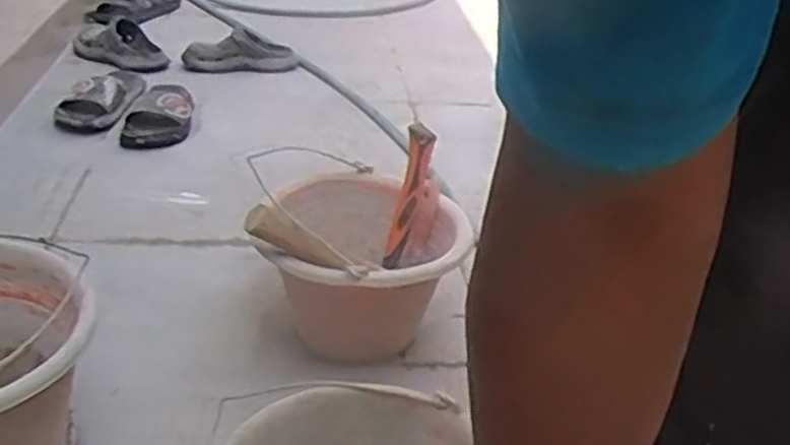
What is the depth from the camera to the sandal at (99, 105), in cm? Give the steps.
Edges: (124, 71), (70, 131)
Real size parallel to the image plane: about 15.9 cm
Apparent size = sqrt((124 - 70)^2 + (131 - 71)^2) = 81 px
Focal length: about 800 px
Distance from the camera = focal length * real size / apparent size = 800 * 15.9 / 81 = 157.0 cm
